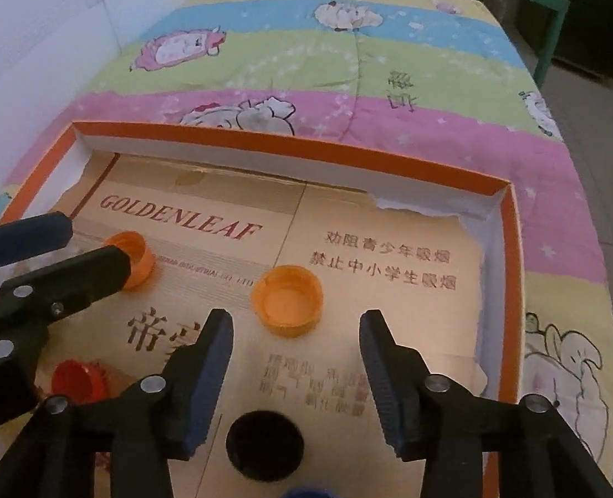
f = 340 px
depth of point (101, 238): 182 millimetres.
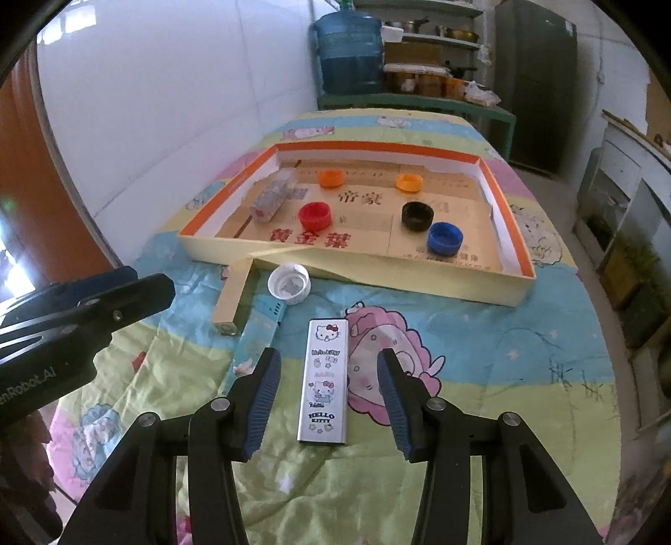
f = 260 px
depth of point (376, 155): 321 millimetres.
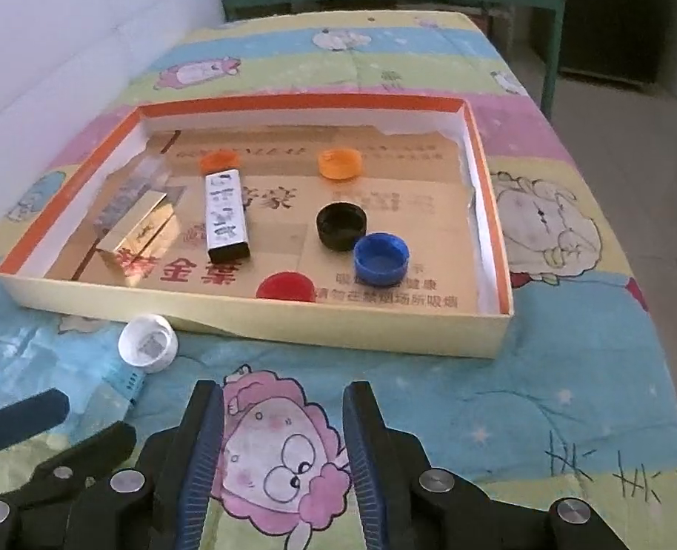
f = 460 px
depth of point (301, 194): 307 millimetres.
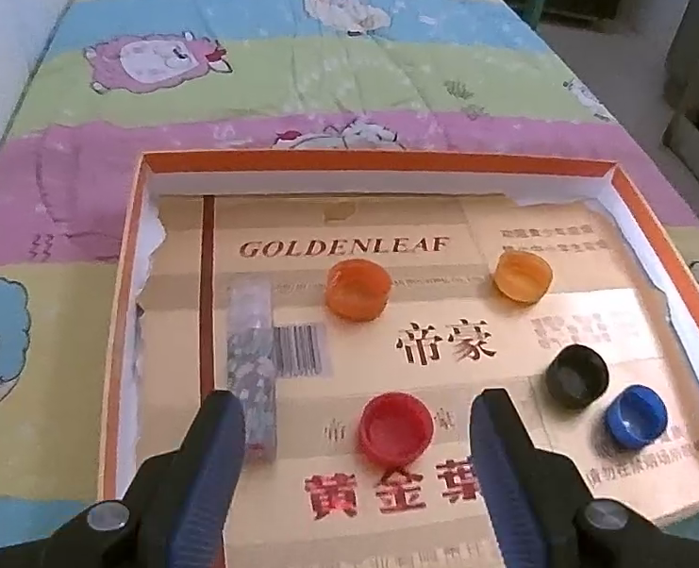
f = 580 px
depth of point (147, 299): 268 millimetres.
